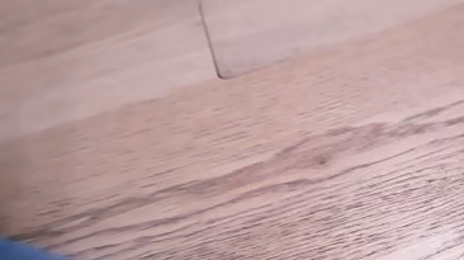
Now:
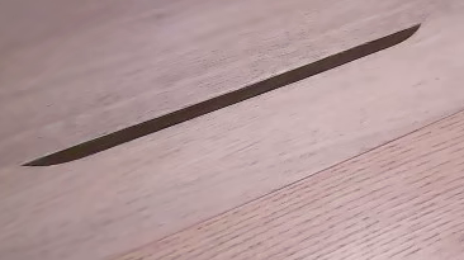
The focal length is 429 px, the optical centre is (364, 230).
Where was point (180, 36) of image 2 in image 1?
out of view
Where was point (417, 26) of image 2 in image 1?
out of view
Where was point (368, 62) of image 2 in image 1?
out of view
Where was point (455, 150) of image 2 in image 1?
out of view
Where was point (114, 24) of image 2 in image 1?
out of view
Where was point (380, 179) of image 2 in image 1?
out of view
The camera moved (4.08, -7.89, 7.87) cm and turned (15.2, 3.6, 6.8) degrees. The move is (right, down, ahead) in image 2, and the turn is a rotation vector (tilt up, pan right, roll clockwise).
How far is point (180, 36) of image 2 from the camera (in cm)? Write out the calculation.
Same point in image 1: out of view, so can't triangulate
Depth ≈ 22.7 cm
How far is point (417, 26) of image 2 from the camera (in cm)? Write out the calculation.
Same point in image 1: out of view, so can't triangulate
Depth ≈ 21.5 cm
